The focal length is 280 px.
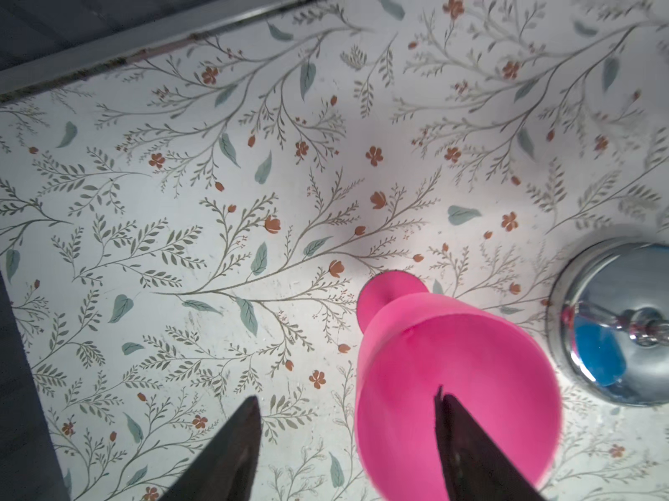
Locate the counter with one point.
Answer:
[207, 173]

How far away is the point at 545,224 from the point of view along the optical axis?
0.259 m

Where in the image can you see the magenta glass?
[446, 368]

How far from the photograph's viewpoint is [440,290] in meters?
0.270

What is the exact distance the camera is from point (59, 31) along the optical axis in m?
0.290

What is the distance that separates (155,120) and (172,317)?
18.2cm

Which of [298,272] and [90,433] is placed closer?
[298,272]

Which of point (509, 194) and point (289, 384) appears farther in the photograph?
point (289, 384)

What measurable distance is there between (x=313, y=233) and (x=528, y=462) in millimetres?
216

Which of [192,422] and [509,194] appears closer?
[509,194]

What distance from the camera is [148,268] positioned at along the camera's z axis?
29.1cm

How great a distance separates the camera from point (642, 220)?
0.825 ft

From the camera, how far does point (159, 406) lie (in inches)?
11.66

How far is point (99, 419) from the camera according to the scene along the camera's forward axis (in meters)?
0.302

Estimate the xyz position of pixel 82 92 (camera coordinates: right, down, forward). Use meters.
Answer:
(-0.246, -0.145, 0.288)

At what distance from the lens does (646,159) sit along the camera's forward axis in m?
0.249

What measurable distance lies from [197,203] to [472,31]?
30.4 centimetres

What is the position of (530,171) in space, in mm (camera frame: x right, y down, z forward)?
(186, -70, 258)
